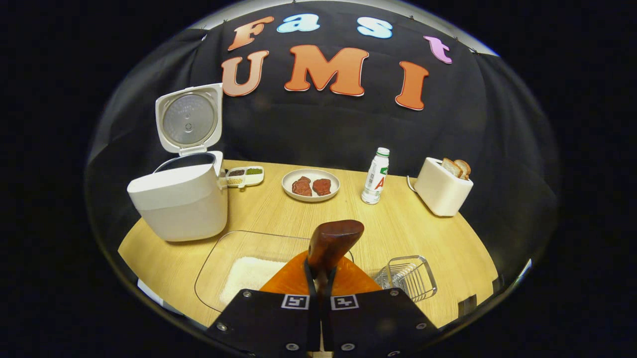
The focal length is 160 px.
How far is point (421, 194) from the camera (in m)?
0.524
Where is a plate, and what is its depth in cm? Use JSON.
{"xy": [315, 174], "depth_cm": 64.1}
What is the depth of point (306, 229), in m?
0.383
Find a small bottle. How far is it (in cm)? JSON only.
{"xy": [376, 173], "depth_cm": 44.2}
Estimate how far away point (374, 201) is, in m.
0.489
